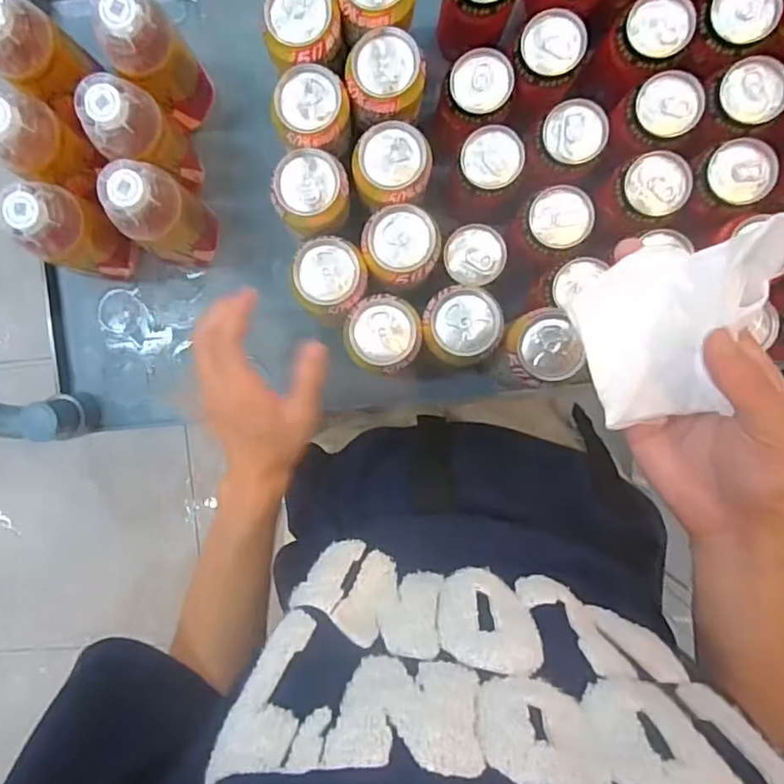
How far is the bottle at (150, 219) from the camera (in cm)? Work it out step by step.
Edges: (100, 172), (214, 256)
Physical size ≈ 13.4 cm
Size in pixels = √((214 − 100)² + (256 − 172)²) = 142 px
Focal length ≈ 600 px
Distance from the camera = focal length × physical size / size in pixels = 600 × 13.4 / 142 = 56.6 cm
